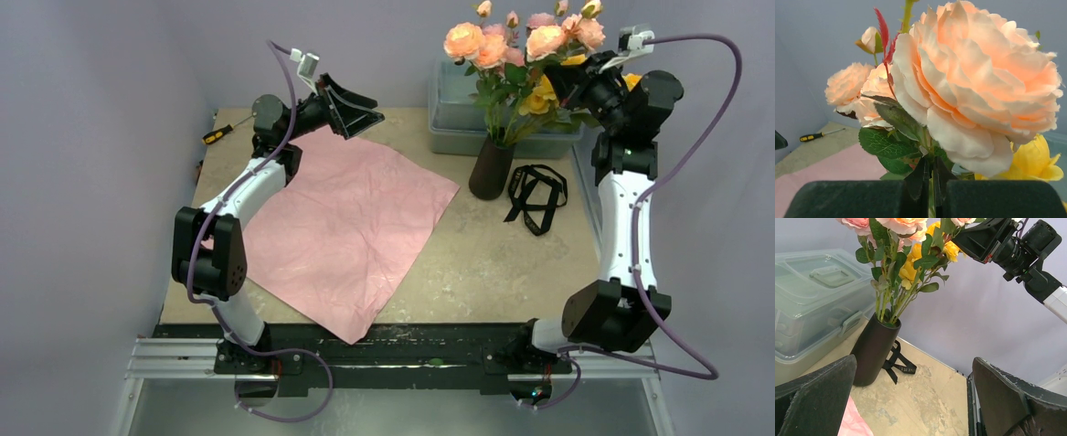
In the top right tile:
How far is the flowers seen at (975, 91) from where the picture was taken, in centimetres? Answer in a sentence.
Looking through the camera, the flowers seen at (975, 91) is about 8.6 cm away.
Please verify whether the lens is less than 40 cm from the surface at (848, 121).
No
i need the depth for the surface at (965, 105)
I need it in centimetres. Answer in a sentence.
From the lens, the surface at (965, 105) is about 8.8 cm away.
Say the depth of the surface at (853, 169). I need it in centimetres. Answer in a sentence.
In this image, the depth of the surface at (853, 169) is roughly 74.9 cm.
